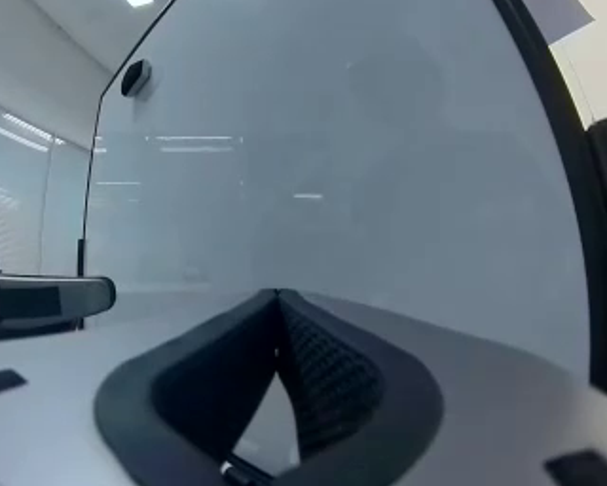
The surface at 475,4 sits 15.7 centimetres from the camera.
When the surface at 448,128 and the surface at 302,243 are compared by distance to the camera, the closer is the surface at 448,128.
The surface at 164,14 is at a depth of 52.0 centimetres.
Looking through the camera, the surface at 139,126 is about 56.1 centimetres away.
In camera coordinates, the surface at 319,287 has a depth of 27.3 centimetres.
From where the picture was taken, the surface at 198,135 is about 39.6 centimetres away.
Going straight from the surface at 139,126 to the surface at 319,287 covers 57.4 centimetres.
